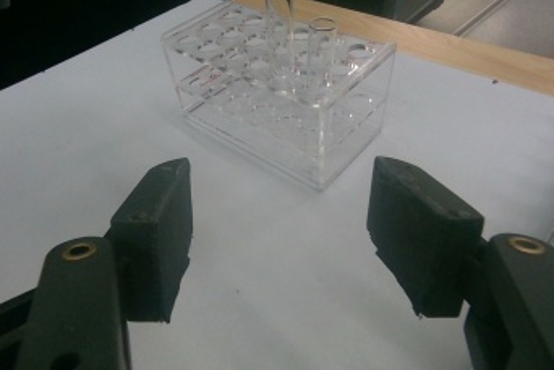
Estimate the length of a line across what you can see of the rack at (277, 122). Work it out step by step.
Physical size ~ 17.9 cm
Edges: (174, 29), (379, 129)
Size in the image = sqrt((379 - 174)**2 + (129 - 29)**2) = 228 px
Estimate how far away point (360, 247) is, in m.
0.214
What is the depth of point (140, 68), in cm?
39.0
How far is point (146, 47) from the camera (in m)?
0.422
